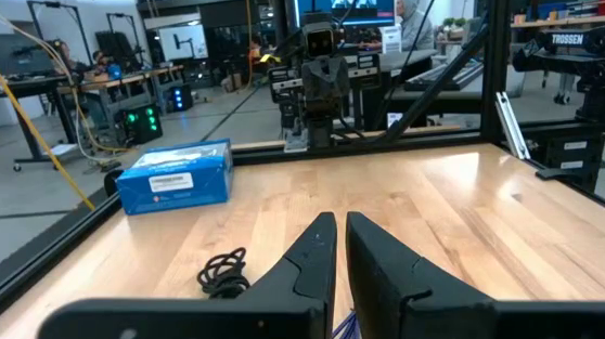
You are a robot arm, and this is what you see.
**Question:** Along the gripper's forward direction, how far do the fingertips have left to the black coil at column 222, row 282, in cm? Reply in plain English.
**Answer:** The gripper's remaining advance to be level with the black coil at column 222, row 282 is 18.5 cm.

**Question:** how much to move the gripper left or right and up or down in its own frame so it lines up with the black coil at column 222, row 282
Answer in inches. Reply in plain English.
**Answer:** In the tool frame, pointing the fingers straight at the black coil at column 222, row 282 calls for a shift of 3.6 in to the left and 6.4 in down.

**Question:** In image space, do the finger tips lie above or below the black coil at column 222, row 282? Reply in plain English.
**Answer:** The finger tips appear above the black coil at column 222, row 282 in the photo.

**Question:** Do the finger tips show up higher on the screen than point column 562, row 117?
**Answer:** No.

